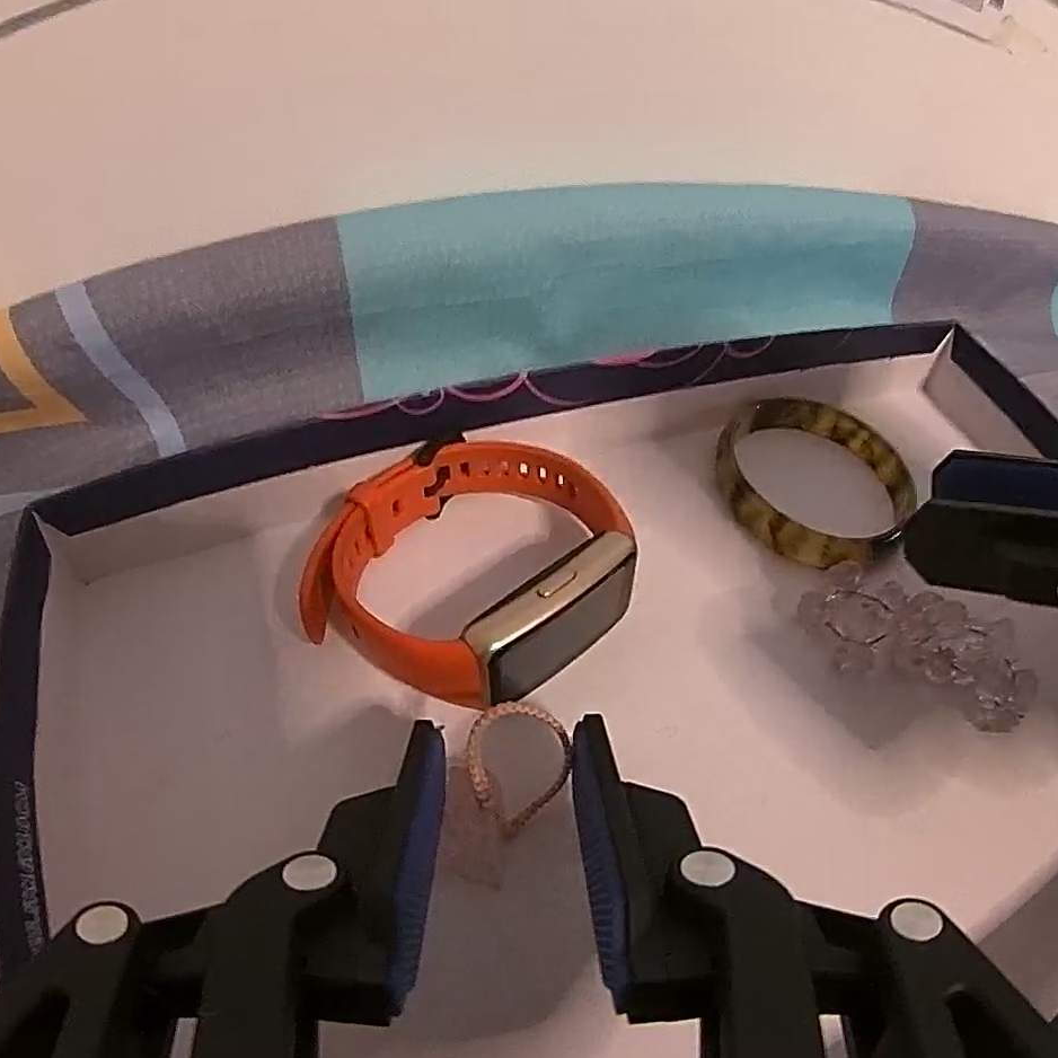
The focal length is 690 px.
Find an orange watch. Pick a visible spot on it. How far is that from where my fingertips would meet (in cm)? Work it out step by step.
Where the fingertips would meet: pixel (503, 744), depth ≈ 13.1 cm
Orange watch: pixel (558, 611), depth ≈ 13.2 cm
Forward = object depth − fingertip depth = 13.2 − 13.1 = 0.1 cm
Right of the fingertips ≈ 1.1 cm
Down from the fingertips ≈ -2.6 cm
Total distance = √(forward² + right² + down²) = √(0.1² + 1.1² + (-2.6)²) = 2.8 cm
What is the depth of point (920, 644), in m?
0.146
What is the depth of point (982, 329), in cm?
28.8
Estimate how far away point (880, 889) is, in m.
0.117
